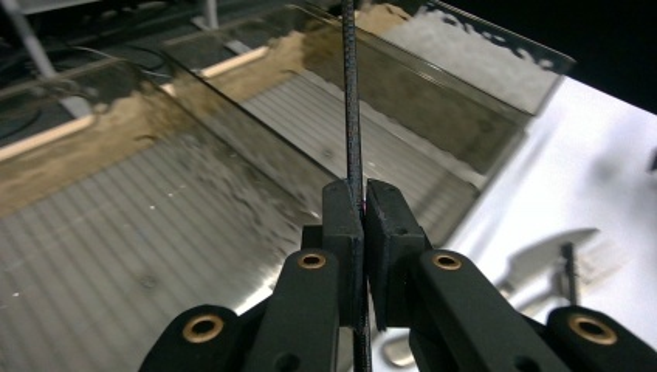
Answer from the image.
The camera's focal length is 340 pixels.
How far off is the surface at [344, 213] from whoever took this picture (centimetres)? 8.7
Along the viewing direction, how far away is the surface at [113, 282] (centimetres)? 21.6
How far is the surface at [72, 279] from where the picture was taken (centimetres)? 21.4
Depth of the surface at [462, 262] from the viewer (centimetres)? 7.1
Judging from the image, how far is the surface at [72, 279] from the surface at [113, 282] (centimetres)? 2.6
Give the depth of the surface at [333, 20] relative to the camera. Report lengths in centimetres. 33.8
